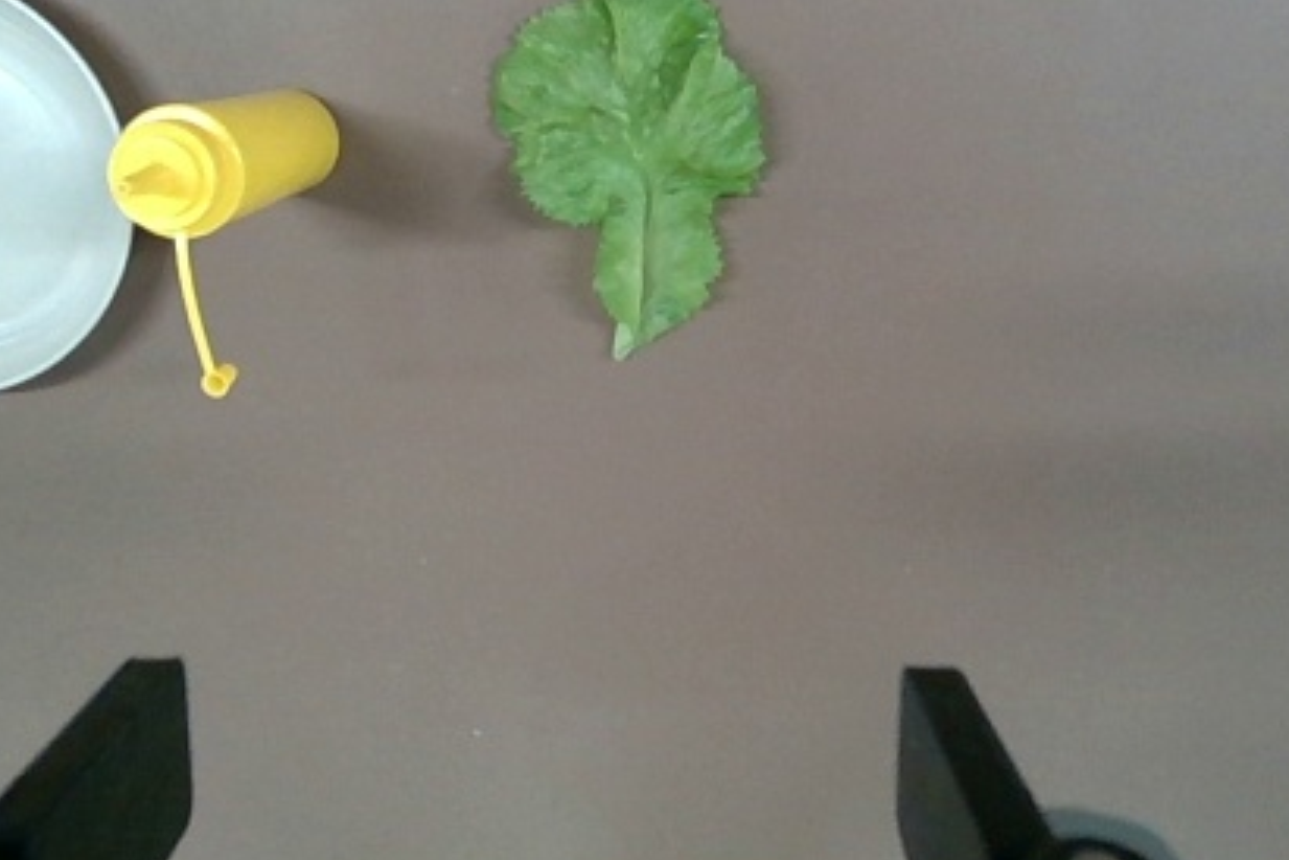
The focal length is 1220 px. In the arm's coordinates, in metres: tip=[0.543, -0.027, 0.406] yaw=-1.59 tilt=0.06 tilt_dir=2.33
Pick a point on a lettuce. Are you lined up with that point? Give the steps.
Lettuce: pixel (628, 149)
Spot straight below the gripper: (639, 249)
Offset right in the picture ≈ -0.004 m
Offset up in the picture ≈ 0.045 m
Picture right, in the arm's axes = (cos(yaw), sin(yaw)) = (cos(-1.59), sin(-1.59)) = (-0.019, -1.000)
Picture up, in the arm's axes = (-sin(yaw), cos(yaw)) = (1.000, -0.019)
Move = offset right · picture right + offset up · picture up = -0.004 · (-0.019, -1.000) + 0.045 · (1.000, -0.019) = (0.045, 0.003) m
Target = tip + move = (0.543, -0.027) + (0.045, 0.003) = (0.588, -0.024) m
Distance to move = √(0.045² + 0.003²) = 0.045 m
Lined up (within 0.02 m)? 0.045 ≥ 0.02, so no
